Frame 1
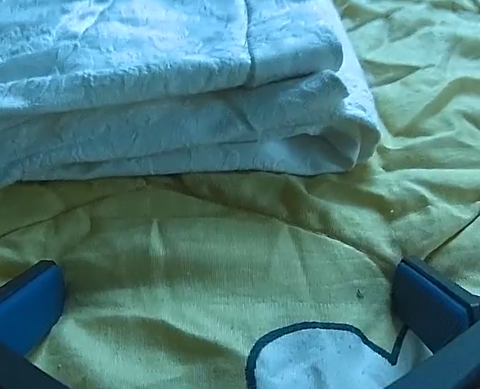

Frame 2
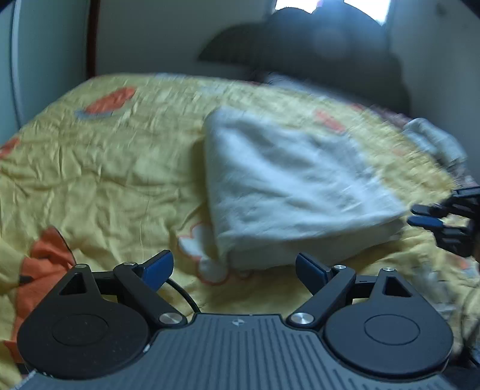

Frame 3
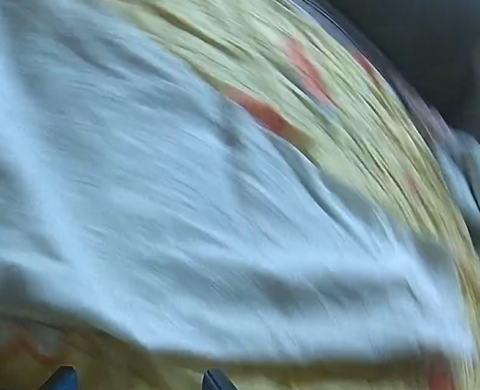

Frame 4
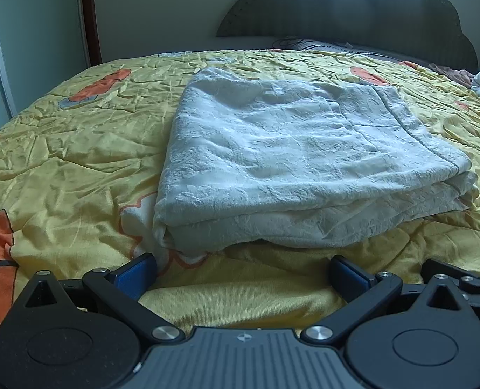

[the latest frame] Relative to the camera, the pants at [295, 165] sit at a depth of 18 cm.
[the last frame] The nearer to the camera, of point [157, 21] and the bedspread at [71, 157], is the bedspread at [71, 157].
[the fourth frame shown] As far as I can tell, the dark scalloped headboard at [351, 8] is 115 cm from the camera.
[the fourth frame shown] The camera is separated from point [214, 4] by 117 cm.
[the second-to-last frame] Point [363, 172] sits 56 cm from the camera.
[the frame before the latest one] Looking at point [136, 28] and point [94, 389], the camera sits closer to point [94, 389].
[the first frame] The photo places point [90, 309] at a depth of 14 cm.
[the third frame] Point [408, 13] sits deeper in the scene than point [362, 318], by 144 cm.
